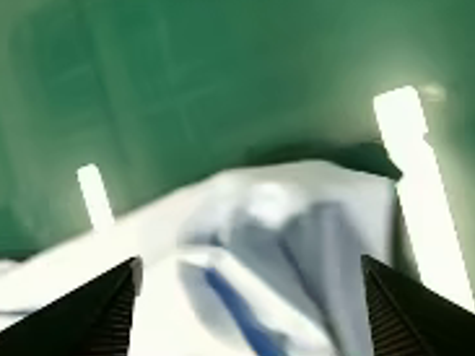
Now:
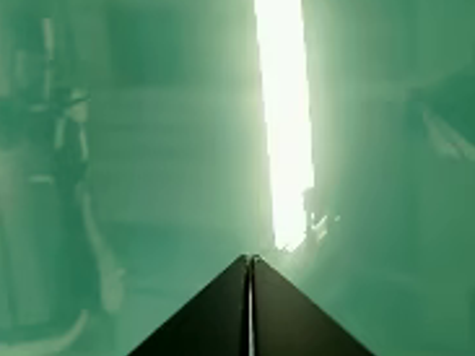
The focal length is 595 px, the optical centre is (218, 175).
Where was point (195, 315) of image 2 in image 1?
on the gripper
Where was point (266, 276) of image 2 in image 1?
on the gripper
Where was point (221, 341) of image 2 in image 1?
on the gripper
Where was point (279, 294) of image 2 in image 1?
on the gripper
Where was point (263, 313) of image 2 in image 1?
on the gripper
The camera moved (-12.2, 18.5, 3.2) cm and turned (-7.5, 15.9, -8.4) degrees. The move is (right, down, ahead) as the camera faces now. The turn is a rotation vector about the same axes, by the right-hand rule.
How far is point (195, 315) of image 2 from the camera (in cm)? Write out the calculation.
Match in image 1: it moves with the camera, so can't triangulate
Estimated depth: about 14.9 cm
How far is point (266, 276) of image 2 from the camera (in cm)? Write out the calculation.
Match in image 1: it moves with the camera, so can't triangulate
Estimated depth: about 17.6 cm
